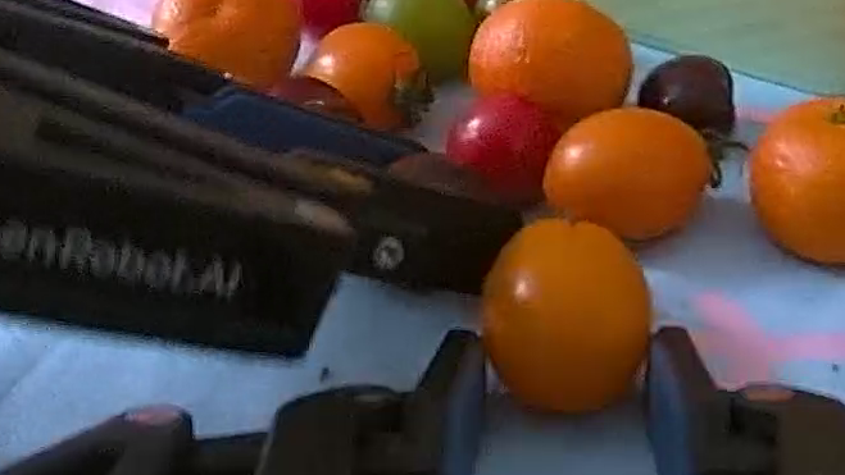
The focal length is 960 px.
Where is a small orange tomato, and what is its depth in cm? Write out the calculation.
Position in the image: (566, 313)
Edges: (547, 415), (586, 220)
Span in the image = √((586 - 547)² + (415 - 220)²) = 199 px
Physical span ≈ 3.2 cm
Depth = focal length × physical span / span in the image = 960 × 3.2 / 199 = 15.4 cm
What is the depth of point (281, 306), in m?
0.112
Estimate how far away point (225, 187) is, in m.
0.110
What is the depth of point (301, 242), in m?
0.112
